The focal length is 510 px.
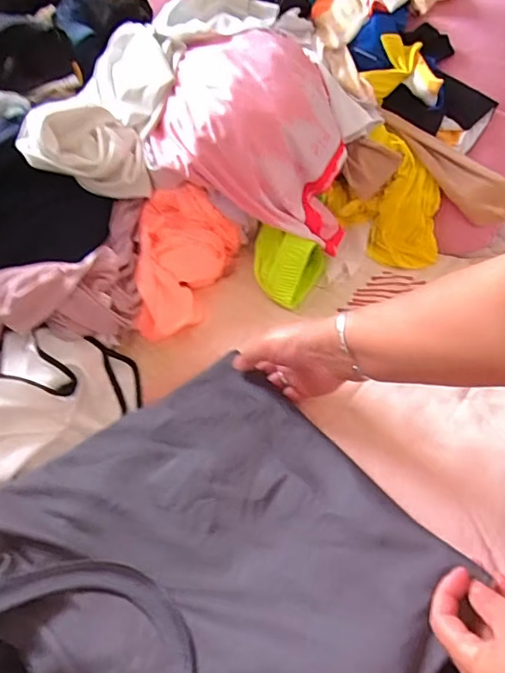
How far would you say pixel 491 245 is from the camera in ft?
2.159

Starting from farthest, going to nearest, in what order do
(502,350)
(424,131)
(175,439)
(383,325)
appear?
(424,131) > (175,439) > (383,325) > (502,350)

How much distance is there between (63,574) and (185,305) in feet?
0.944

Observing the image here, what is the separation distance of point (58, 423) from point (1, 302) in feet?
0.461

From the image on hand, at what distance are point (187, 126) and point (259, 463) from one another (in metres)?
0.375

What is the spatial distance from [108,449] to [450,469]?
12.95 inches

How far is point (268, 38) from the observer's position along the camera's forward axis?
595 mm

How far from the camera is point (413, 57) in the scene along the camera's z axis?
640 millimetres

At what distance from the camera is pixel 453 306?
0.343m

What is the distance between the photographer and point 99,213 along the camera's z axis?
2.003ft

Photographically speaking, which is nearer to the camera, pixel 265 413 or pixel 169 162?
pixel 265 413

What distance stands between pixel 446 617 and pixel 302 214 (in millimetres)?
408

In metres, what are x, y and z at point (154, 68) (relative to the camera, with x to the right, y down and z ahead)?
(-0.129, -0.352, 0.628)

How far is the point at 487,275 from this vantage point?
0.324 meters

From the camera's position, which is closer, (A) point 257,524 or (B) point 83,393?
(A) point 257,524

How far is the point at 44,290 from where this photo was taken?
52.8 cm

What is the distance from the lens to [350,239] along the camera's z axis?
26.47 inches

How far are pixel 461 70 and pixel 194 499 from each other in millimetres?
643

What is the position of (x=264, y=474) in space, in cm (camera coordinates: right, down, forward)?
(1.2, 12.6, 49.5)

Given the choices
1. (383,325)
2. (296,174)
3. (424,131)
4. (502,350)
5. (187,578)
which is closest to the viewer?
(502,350)

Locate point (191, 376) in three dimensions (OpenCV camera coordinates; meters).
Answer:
(-0.069, 0.042, 0.588)

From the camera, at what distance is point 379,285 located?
640 millimetres

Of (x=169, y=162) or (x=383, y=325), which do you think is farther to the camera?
(x=169, y=162)
